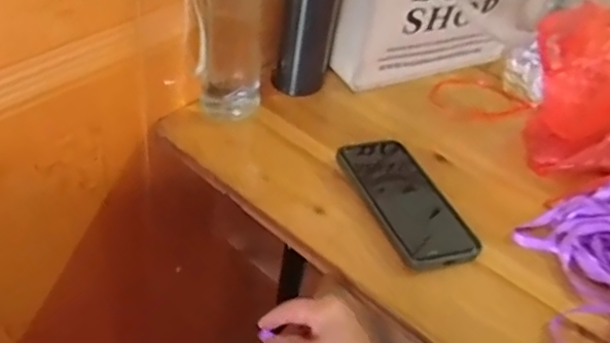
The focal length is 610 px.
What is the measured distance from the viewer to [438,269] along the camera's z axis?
0.565 m

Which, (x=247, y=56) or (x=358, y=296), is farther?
(x=247, y=56)

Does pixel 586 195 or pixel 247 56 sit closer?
pixel 586 195

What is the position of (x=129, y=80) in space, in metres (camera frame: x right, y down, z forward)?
(-0.186, -0.094, 0.633)

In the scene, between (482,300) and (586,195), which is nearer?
(482,300)

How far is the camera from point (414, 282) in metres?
0.550

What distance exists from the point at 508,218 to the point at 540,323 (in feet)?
0.418

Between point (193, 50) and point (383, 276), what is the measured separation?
12.40 inches

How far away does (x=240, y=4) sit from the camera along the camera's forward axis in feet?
2.155

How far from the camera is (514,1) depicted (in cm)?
80.4

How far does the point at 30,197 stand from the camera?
1.977 ft

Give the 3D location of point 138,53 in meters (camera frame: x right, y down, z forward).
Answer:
(-0.174, -0.121, 0.626)

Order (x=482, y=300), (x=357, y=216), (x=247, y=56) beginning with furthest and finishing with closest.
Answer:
(x=247, y=56) > (x=357, y=216) > (x=482, y=300)

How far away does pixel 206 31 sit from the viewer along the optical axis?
636 millimetres

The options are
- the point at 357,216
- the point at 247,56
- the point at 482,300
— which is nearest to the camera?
the point at 482,300

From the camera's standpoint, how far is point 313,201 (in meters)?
0.625

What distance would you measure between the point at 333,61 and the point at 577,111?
0.903 feet

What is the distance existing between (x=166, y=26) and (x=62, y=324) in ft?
1.801

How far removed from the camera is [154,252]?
93.1cm

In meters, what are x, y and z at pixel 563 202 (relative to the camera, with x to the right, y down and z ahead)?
(0.241, 0.033, 0.633)

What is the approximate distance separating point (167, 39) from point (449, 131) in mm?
334

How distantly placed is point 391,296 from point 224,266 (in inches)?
23.62

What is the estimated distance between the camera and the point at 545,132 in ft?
2.425
